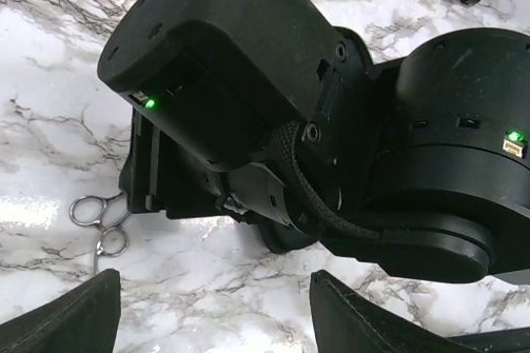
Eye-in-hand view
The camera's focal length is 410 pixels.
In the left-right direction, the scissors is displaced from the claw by 10 centimetres to the left.
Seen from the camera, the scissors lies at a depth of 34 centimetres.
